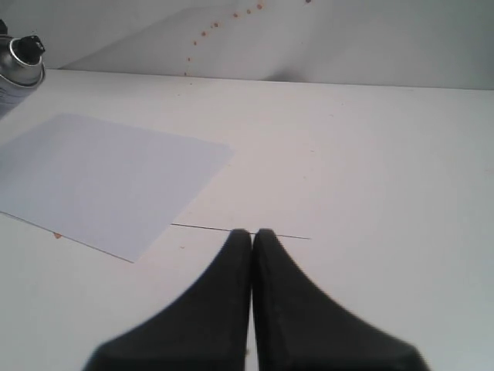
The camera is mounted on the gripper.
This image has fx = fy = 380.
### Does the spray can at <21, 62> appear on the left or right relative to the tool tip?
Left.

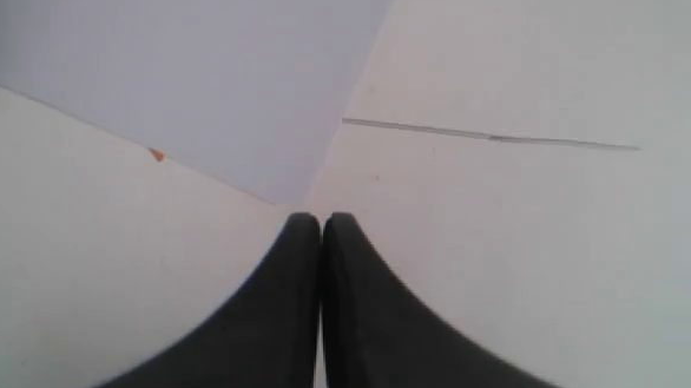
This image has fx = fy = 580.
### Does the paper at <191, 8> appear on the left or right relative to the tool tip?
Left.

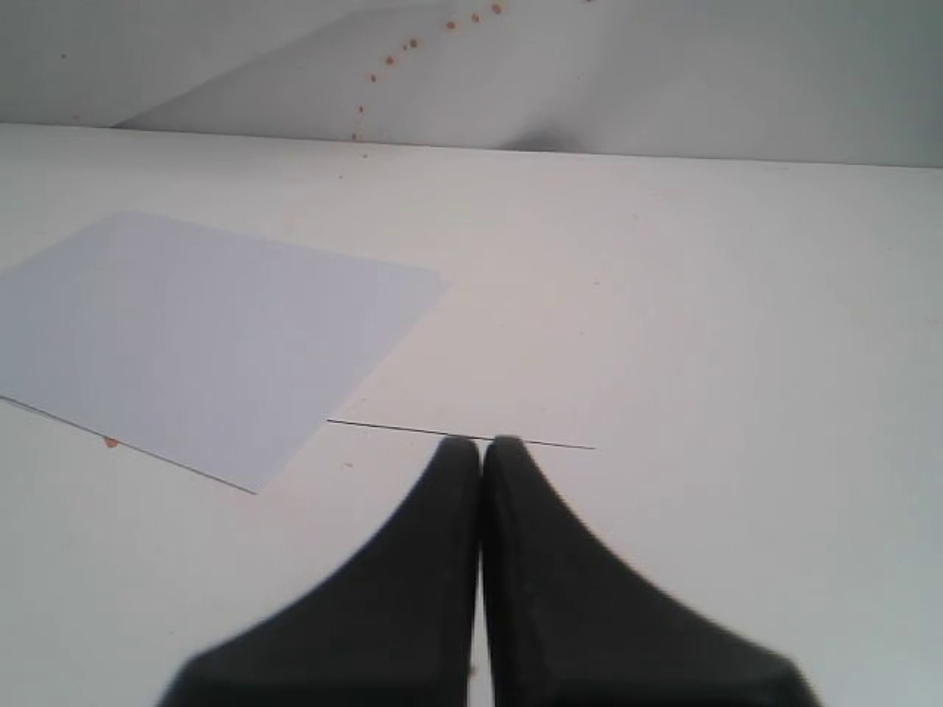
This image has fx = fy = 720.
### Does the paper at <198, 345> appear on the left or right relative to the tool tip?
Left.

